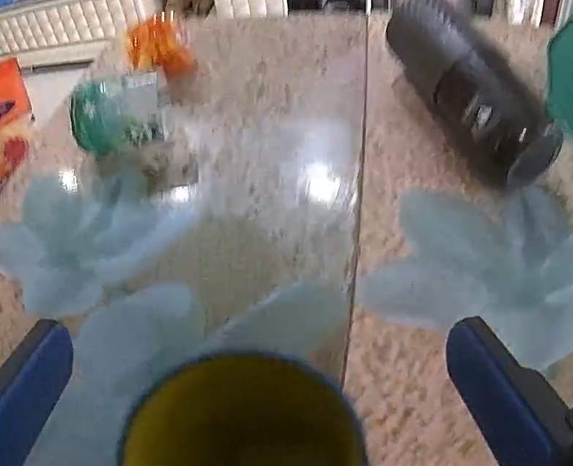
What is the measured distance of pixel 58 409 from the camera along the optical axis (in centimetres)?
24.1

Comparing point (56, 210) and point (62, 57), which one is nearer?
point (56, 210)

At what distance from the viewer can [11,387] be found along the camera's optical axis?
0.079m

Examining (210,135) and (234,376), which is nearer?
(234,376)

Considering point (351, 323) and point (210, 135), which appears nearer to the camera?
point (351, 323)

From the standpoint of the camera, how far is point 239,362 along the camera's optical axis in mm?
140

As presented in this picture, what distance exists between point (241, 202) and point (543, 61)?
0.351 meters

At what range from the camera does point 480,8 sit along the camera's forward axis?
144.7 cm

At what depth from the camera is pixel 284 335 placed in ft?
0.860

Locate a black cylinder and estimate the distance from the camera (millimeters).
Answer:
(475,105), 281 millimeters

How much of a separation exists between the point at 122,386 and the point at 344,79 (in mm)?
320

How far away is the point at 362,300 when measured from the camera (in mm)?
270

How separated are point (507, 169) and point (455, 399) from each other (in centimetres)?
15.1

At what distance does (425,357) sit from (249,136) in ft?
0.733

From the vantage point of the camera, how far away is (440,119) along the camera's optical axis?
0.355 m

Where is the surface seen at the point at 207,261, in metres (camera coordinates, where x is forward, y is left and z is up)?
(0.298, 0.052, -0.019)

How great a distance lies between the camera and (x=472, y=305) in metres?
0.258

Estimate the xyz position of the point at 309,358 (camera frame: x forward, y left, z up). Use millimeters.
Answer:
(252, -14, -72)
